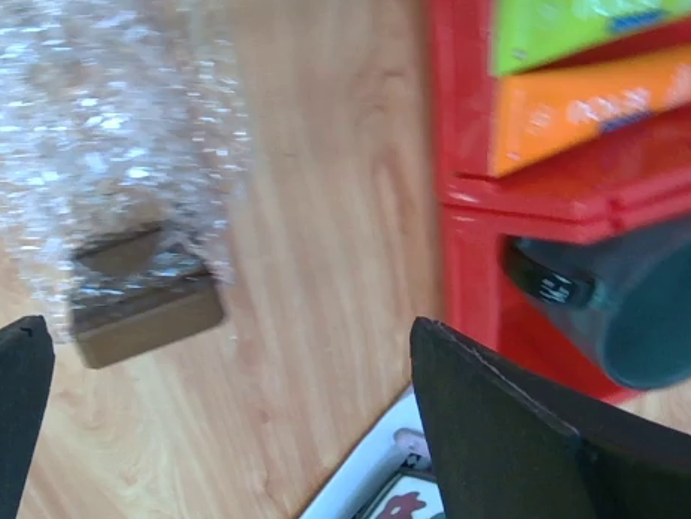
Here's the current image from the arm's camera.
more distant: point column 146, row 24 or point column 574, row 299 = Point column 574, row 299.
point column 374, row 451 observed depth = 43 cm.
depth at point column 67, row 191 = 28 cm.
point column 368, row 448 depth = 42 cm.
